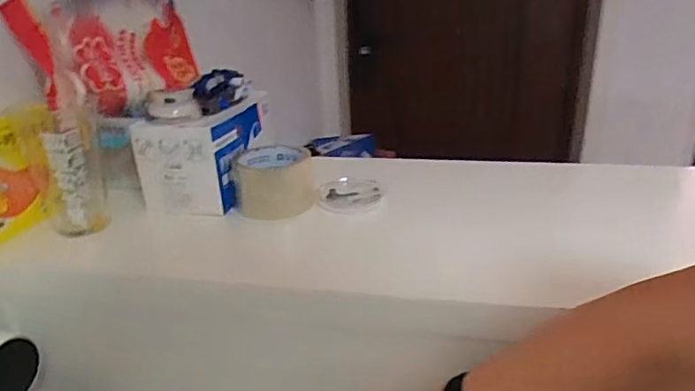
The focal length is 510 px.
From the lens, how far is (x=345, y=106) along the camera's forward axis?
222.4 centimetres

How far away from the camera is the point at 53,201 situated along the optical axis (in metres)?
0.576

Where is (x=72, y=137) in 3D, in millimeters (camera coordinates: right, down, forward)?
(-316, -66, 588)

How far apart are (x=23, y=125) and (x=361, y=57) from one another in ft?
5.687

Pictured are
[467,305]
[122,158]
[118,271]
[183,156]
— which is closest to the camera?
[467,305]

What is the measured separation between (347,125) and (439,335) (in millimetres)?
1914

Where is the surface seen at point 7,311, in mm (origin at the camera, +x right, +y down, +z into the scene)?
(-347, 119, 523)

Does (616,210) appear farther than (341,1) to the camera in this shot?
No

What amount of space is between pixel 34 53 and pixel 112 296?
0.987 ft

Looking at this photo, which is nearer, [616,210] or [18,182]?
[18,182]

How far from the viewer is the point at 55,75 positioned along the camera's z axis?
0.589 meters

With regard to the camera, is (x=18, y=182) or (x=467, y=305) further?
(x=18, y=182)

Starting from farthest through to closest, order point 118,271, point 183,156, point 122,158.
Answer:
point 122,158 > point 183,156 > point 118,271

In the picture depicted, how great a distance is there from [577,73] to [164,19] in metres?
1.399

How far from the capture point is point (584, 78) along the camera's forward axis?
5.295ft

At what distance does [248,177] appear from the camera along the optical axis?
1.893ft

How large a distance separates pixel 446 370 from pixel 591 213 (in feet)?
1.252

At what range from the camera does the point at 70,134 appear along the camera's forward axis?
0.587 m

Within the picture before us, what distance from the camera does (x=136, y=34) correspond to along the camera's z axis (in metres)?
0.683

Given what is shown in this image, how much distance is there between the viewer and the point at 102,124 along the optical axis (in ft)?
2.082

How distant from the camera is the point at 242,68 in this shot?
2167 millimetres

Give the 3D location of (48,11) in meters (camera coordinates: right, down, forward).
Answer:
(-0.348, -0.214, 0.595)

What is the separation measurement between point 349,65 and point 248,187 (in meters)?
1.584
